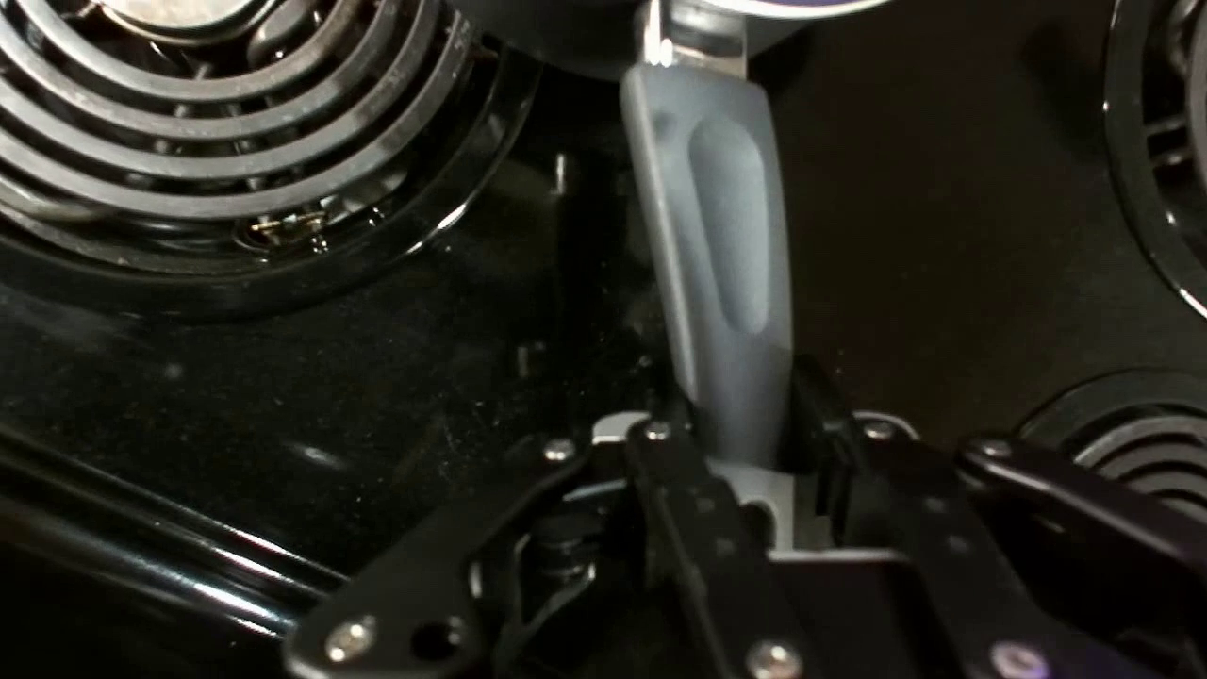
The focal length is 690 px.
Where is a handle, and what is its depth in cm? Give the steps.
Position in the image: (698, 111)
Edge pixels: (687, 66), (767, 466)
Size in pixels = √((767 − 687)² + (466 − 66)²) = 408 px
True size ≈ 9.4 cm
Depth = focal length × true size ÷ size in pixels = 690 × 9.4 ÷ 408 = 15.9 cm
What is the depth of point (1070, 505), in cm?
10.5
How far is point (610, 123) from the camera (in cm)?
25.6
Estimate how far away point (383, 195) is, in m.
0.23
